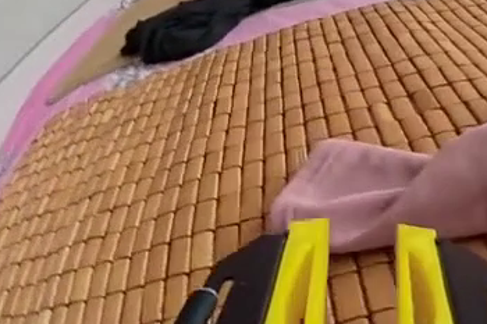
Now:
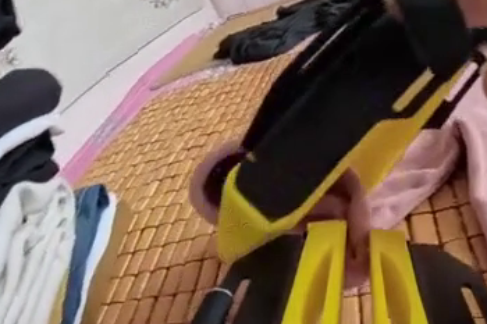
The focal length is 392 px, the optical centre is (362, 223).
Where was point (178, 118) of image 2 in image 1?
[74, 165]
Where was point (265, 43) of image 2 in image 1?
[184, 35]
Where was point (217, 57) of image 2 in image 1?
[125, 54]
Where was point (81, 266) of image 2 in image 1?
out of view
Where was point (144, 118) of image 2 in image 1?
[34, 159]
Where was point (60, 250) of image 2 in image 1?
out of view
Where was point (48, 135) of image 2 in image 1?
out of view
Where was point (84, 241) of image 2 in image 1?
out of view
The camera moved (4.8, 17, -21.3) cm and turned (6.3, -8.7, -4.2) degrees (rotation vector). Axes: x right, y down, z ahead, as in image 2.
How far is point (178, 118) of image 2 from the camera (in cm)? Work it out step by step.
Same point in image 1: (74, 165)
Lens distortion: too large to triangulate
Depth by eye: about 78.1 cm
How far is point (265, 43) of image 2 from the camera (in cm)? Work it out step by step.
Same point in image 1: (184, 35)
Lens distortion: too large to triangulate
Depth by eye: about 95.4 cm
